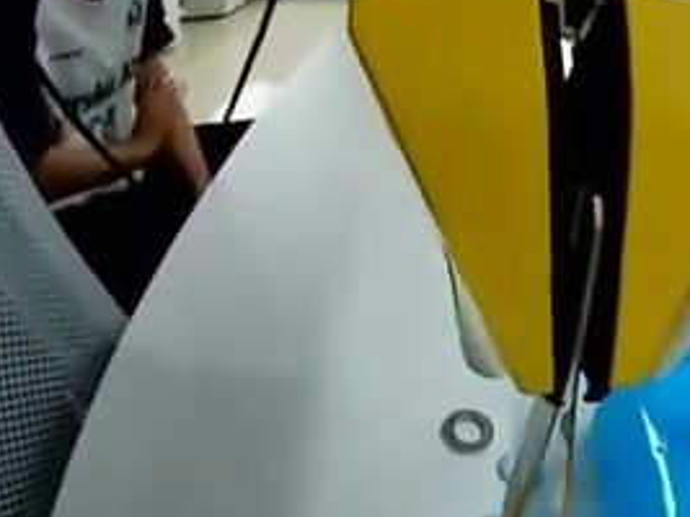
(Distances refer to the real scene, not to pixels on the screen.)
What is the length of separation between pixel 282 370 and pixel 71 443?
0.112 m

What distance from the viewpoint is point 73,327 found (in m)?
0.230

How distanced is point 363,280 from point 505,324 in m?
0.205

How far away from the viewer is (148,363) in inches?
8.89

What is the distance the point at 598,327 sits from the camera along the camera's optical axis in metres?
0.058

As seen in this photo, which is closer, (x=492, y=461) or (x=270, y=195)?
(x=492, y=461)

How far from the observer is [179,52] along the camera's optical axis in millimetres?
3266

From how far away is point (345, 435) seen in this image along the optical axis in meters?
0.193

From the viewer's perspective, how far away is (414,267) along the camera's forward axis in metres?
0.268

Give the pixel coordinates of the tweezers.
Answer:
(543, 427)

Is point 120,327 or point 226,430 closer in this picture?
point 226,430

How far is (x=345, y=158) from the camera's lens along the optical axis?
360 mm

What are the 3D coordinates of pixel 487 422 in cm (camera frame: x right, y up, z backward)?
(5.1, -6.1, -19.2)

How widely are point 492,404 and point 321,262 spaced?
0.375ft

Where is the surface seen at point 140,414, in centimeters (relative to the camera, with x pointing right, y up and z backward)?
(-8.6, -5.7, -20.4)

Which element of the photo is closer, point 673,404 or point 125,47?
point 673,404

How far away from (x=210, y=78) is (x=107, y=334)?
280.6 cm

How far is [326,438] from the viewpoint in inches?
7.58
